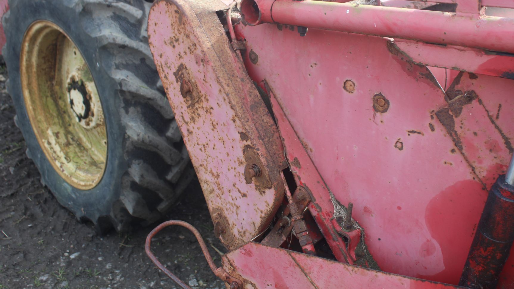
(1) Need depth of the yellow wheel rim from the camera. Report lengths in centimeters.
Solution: ~349 cm
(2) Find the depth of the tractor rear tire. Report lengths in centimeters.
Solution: ~313 cm
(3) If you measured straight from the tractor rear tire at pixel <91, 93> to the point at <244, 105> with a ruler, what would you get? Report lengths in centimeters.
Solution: ~113 cm
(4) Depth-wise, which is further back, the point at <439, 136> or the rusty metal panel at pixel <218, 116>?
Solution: The rusty metal panel at pixel <218, 116>
